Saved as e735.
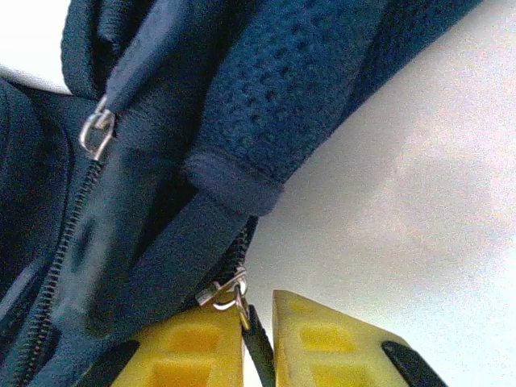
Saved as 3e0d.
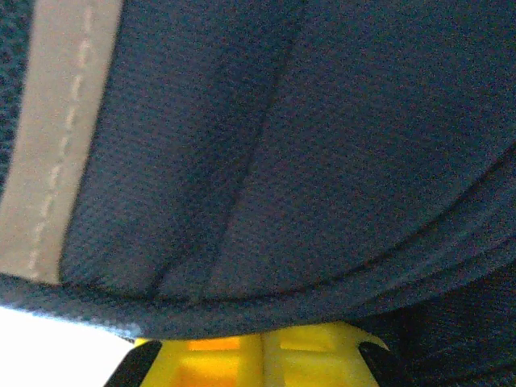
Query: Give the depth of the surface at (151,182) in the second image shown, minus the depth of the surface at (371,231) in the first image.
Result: -2.4 inches
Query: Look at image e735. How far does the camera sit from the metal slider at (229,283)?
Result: 3.0 inches
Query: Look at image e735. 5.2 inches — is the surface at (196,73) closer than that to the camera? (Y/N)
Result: Y
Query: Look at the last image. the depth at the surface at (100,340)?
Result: 6.9 inches
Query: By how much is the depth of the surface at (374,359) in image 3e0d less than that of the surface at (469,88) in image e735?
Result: 1.6 inches
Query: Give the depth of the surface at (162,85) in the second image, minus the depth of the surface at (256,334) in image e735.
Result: -1.0 inches
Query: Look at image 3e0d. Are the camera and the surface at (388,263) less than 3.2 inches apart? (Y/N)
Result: Y
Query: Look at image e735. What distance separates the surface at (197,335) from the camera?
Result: 2.7 inches
